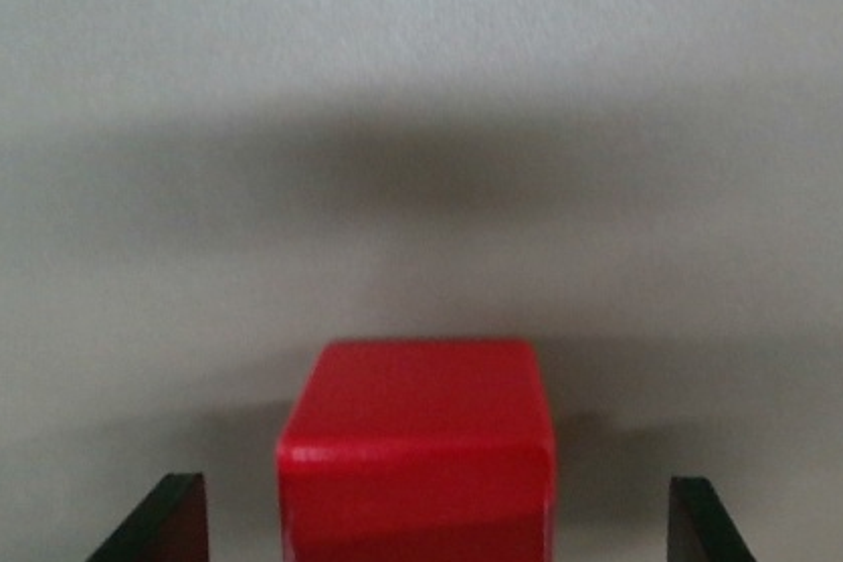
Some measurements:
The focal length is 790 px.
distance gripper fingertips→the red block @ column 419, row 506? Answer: 1.0 inches
